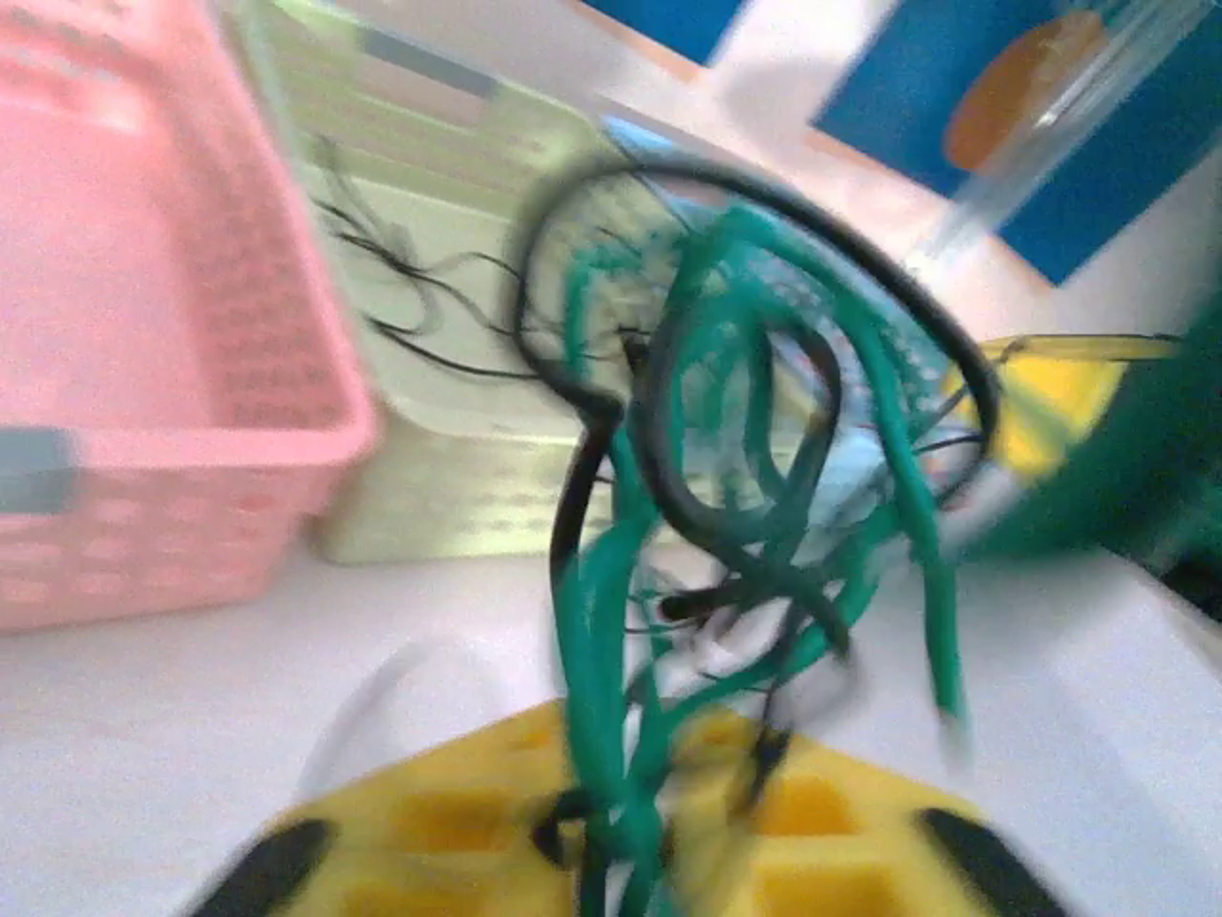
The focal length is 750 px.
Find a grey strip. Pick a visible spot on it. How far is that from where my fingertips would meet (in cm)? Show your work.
Where the fingertips would meet: at (624, 737), depth ≈ 9.4 cm
Grey strip: at (384, 46), depth ≈ 38.9 cm
Ahead = object depth - fingertip depth = 38.9 - 9.4 = 29.5 cm
Right of the fingertips ≈ -12.0 cm
Down from the fingertips ≈ -24.9 cm
Total distance = √(ahead² + right² + down²) = √(29.5² + (-12.0)² + (-24.9)²) = 40.4 cm
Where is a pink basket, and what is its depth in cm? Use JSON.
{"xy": [184, 405], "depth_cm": 25.9}
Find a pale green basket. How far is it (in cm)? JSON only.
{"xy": [447, 144], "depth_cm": 44.2}
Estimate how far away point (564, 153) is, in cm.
47.4
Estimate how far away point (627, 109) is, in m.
0.56
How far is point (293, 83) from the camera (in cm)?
37.8
